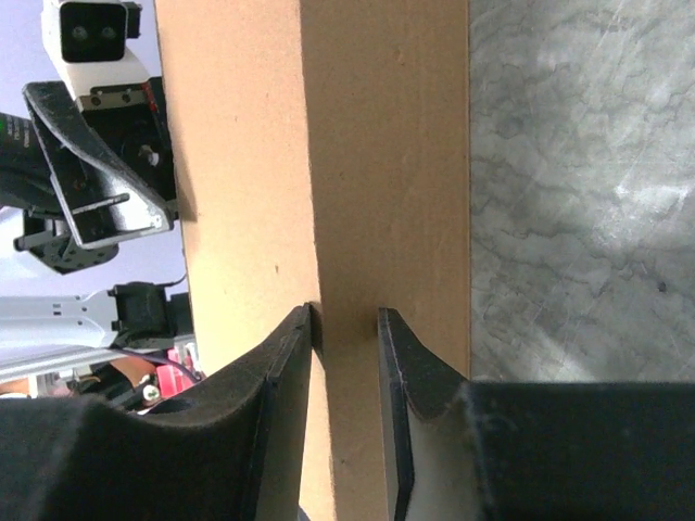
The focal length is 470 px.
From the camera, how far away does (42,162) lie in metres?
0.364

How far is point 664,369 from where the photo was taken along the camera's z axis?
4.22 inches

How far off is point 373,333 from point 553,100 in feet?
0.277

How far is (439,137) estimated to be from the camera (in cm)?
15.0

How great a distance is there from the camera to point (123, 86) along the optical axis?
1.086ft

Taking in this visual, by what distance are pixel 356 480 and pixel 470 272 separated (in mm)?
80

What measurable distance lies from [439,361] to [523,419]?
65 millimetres

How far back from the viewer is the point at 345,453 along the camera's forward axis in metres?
0.150

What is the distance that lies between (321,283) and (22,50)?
78.5 cm

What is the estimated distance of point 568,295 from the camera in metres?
0.130

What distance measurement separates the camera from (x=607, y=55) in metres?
0.109

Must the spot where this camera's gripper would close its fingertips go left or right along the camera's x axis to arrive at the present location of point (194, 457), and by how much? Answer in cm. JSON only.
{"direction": "left", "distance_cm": 1.7}

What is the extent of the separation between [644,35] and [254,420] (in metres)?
0.112

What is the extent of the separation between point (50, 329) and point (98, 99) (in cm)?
39.0

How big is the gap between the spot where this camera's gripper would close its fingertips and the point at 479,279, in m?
0.049

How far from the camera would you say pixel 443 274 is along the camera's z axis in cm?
16.0

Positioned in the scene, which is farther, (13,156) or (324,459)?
(13,156)

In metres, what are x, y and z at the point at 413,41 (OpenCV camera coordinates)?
(0.019, -0.064, 0.136)

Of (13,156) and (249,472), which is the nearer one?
(249,472)

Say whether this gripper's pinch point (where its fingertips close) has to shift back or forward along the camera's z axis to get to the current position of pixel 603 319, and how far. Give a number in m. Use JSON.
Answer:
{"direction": "back", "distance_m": 0.029}

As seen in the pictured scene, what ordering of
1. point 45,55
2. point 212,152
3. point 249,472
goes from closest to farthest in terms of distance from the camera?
point 249,472 < point 212,152 < point 45,55

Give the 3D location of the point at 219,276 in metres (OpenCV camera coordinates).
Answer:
(-0.063, 0.008, 0.238)

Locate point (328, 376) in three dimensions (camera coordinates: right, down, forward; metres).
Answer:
(-0.006, 0.034, 0.141)

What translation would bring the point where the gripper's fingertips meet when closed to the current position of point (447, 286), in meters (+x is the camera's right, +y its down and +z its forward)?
(0.034, -0.009, 0.014)

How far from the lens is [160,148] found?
1.142ft

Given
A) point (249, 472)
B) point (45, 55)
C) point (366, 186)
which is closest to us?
point (249, 472)

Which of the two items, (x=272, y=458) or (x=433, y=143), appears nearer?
(x=272, y=458)
